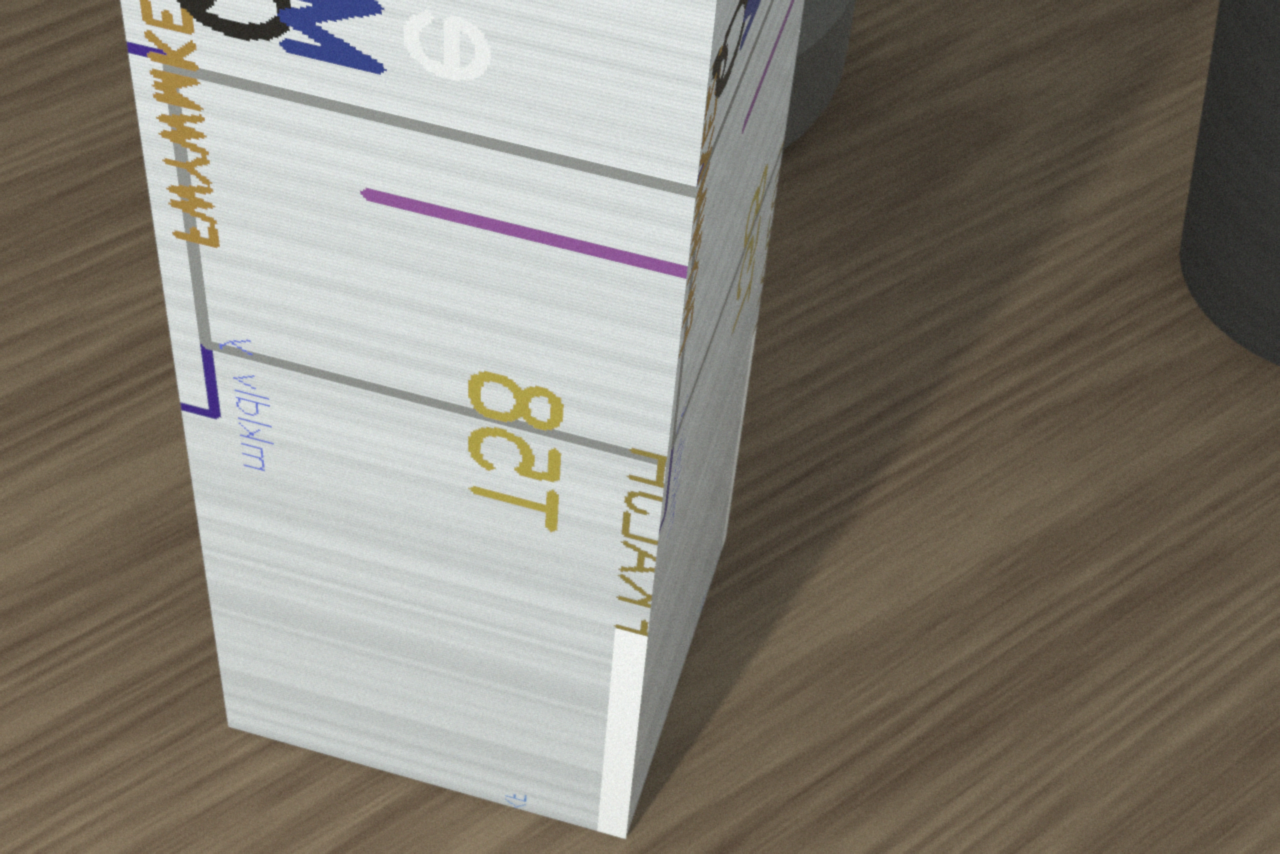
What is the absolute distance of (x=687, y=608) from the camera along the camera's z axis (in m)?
0.39

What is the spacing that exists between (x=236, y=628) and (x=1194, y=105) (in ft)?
0.91

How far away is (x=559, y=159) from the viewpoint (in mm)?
266

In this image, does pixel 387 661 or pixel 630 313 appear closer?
pixel 630 313

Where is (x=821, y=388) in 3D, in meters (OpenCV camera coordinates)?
(0.038, -0.008, 0.454)

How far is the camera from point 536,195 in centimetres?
27.2

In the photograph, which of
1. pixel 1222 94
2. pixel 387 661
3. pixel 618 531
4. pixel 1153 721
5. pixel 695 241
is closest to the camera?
pixel 695 241

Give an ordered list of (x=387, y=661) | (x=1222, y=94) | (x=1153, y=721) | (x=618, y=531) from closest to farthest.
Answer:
(x=618, y=531)
(x=387, y=661)
(x=1153, y=721)
(x=1222, y=94)

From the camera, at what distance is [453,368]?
301 mm

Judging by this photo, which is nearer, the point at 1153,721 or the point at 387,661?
the point at 387,661

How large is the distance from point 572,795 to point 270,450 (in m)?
0.09

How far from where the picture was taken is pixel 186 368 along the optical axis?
0.32 meters

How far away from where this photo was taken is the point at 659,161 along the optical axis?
0.860 feet

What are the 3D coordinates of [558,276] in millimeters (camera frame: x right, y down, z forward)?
(-11, -20, 281)

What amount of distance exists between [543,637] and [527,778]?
0.139 feet

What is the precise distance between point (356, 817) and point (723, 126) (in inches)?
6.38

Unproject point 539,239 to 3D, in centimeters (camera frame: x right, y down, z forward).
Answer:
(-1.3, -2.4, 27.8)

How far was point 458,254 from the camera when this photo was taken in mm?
284

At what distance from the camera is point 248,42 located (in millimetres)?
267

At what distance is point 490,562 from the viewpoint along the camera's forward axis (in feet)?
1.09

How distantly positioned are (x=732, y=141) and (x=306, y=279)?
2.40 inches

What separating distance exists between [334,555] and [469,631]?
0.03m

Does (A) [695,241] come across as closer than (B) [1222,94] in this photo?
Yes
